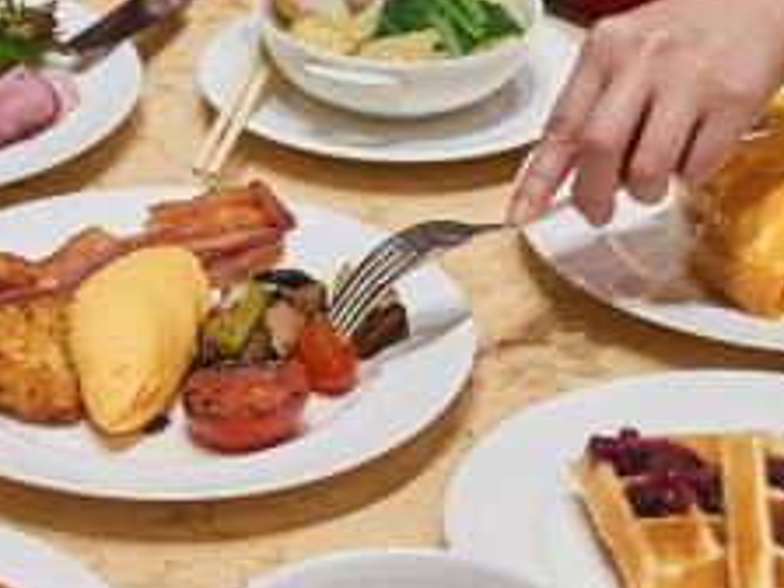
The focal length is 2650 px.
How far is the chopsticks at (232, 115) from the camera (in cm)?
205.5
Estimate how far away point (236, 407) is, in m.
1.636
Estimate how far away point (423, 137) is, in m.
2.082
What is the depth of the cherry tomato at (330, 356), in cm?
169.9
